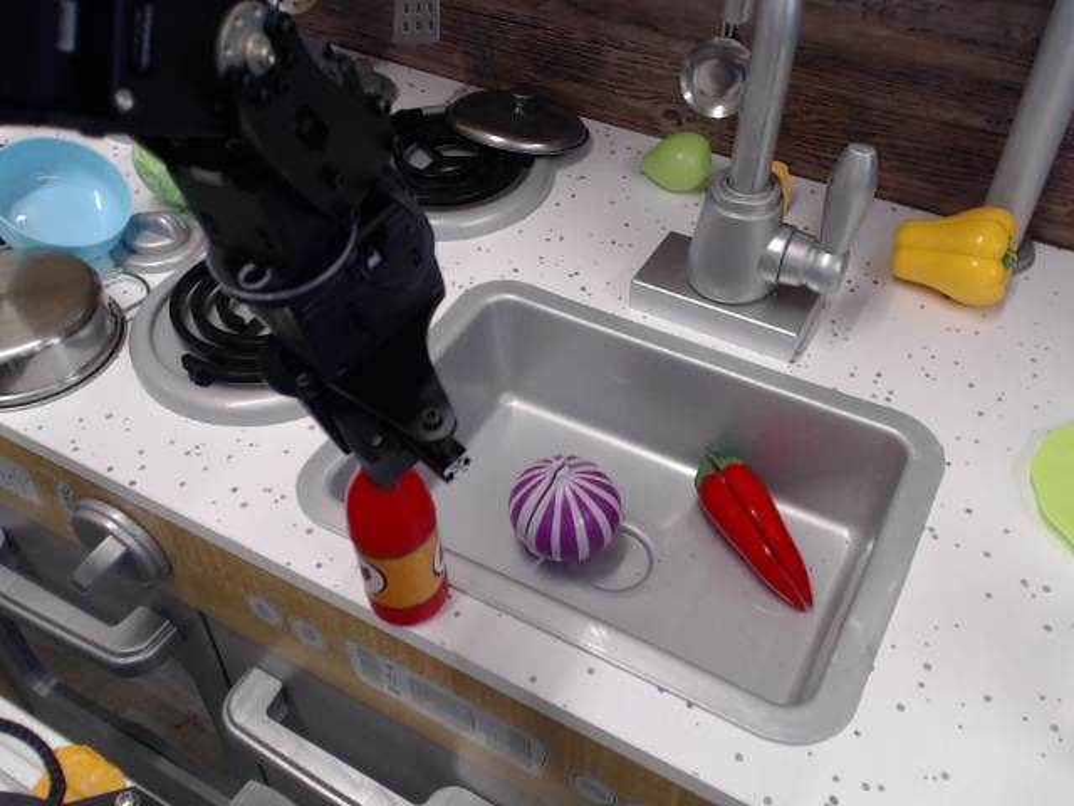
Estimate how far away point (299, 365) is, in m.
0.297
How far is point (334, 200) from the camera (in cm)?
24.1
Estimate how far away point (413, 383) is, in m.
0.289
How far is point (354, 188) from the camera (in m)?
0.248
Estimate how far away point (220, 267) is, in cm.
25.9
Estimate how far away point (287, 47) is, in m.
0.208
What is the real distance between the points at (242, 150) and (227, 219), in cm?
2.0
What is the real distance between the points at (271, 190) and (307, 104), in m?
0.022
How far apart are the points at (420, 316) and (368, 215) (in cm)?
4.3
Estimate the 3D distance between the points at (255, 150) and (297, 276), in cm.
3.5
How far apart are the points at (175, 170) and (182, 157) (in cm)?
0.4
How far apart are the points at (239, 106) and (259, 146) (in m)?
0.012
